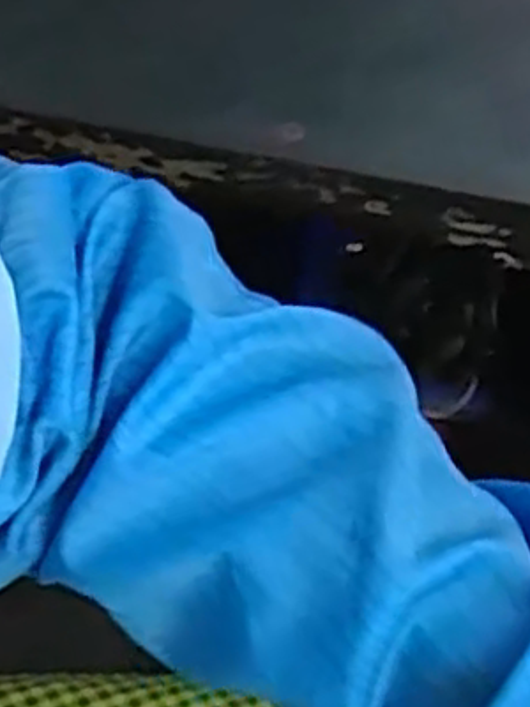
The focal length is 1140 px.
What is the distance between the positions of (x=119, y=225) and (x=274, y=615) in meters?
0.106

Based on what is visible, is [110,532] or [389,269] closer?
[110,532]

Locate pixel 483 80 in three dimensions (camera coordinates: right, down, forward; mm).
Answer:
(86, -108, 444)

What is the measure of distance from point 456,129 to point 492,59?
0.038 m

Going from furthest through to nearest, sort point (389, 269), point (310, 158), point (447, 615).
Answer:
point (389, 269), point (310, 158), point (447, 615)

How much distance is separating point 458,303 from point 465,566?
1.832ft

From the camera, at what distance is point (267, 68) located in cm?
44.7

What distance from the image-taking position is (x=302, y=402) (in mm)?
267

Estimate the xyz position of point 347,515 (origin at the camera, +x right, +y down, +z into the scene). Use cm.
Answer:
(1.8, 3.5, 24.7)

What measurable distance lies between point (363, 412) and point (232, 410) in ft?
0.100

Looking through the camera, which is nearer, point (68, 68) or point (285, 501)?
point (285, 501)

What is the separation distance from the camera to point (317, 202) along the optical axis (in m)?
0.440

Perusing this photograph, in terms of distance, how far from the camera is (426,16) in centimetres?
45.1

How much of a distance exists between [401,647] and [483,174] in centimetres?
22.8

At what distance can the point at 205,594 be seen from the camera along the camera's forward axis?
26.3 cm

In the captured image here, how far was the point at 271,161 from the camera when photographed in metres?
0.426

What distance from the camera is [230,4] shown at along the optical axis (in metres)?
0.462

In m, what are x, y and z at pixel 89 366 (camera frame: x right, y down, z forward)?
(-0.042, 0.003, 0.274)

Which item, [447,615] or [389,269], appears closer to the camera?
[447,615]

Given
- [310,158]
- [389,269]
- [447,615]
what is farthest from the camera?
[389,269]

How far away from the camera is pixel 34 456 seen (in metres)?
0.268

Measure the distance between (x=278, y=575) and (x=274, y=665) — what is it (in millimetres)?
20

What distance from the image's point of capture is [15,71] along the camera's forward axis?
1.517 ft
